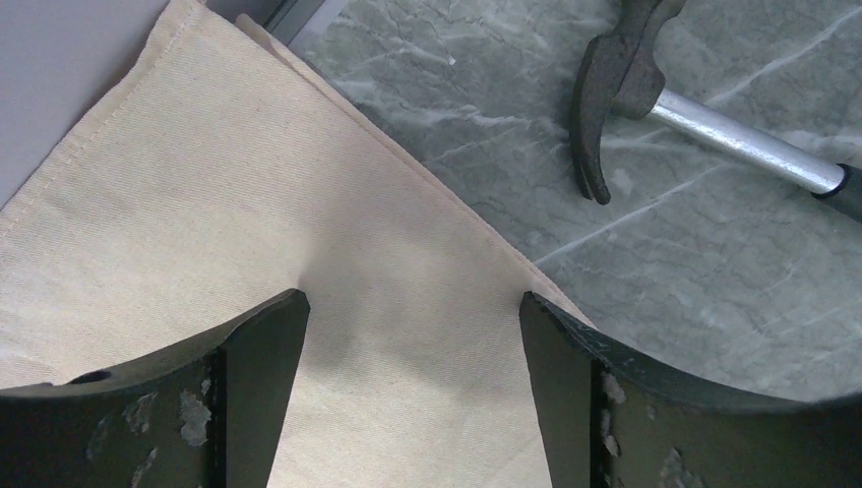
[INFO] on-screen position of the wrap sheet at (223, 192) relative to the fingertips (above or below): above
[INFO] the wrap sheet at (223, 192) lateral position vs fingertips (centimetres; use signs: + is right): -6.2
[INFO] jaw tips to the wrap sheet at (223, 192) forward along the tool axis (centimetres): 2.3
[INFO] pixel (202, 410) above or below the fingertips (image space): below
